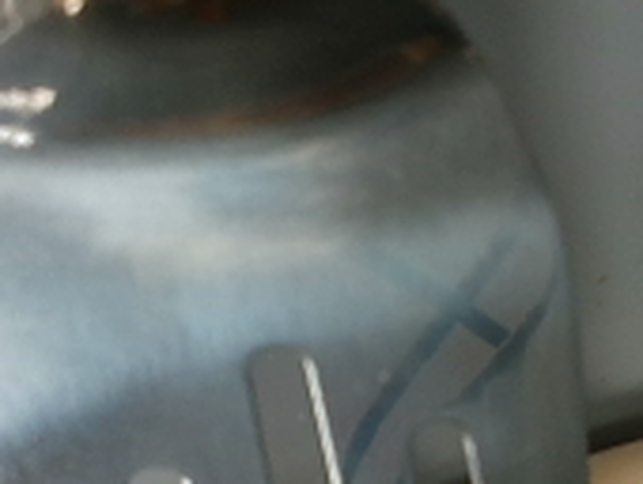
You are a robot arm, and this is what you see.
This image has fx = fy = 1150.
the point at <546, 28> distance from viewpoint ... 12.7 centimeters
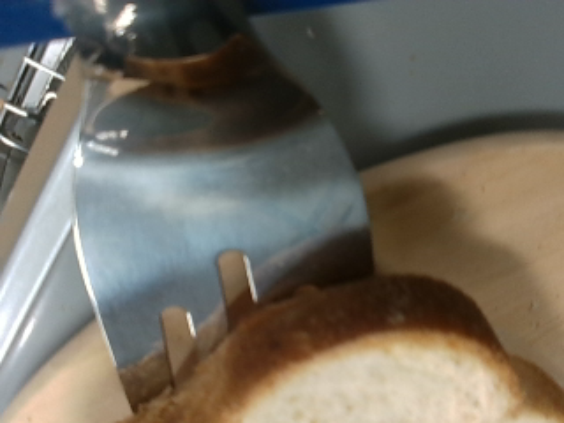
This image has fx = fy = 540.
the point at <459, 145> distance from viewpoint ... 11.5 centimeters
